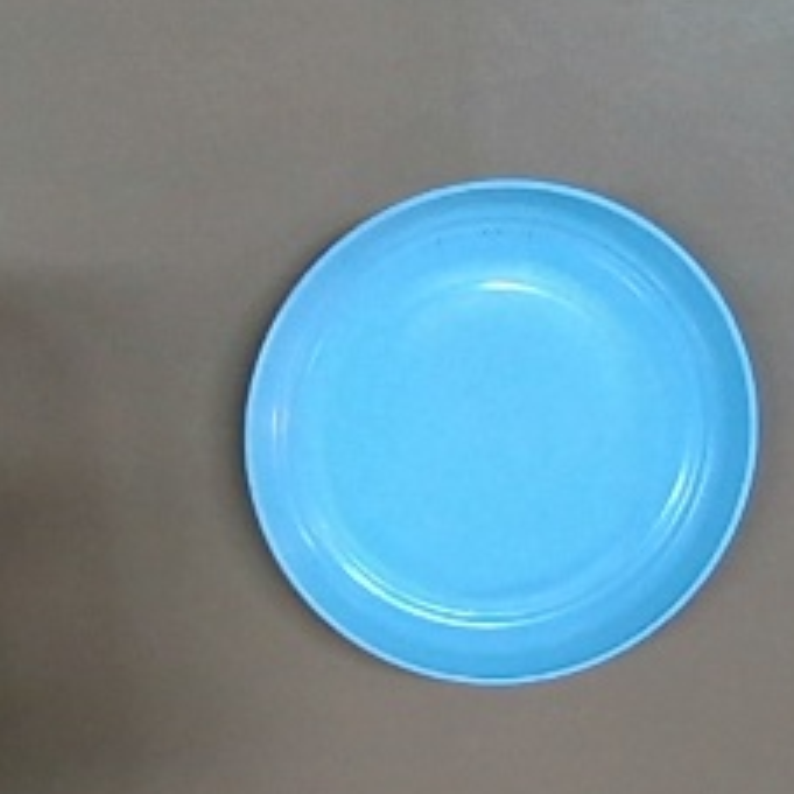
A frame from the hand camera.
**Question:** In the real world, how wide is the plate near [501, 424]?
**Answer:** 19.9 centimeters

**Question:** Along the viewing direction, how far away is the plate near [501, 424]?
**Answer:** 54.1 centimeters

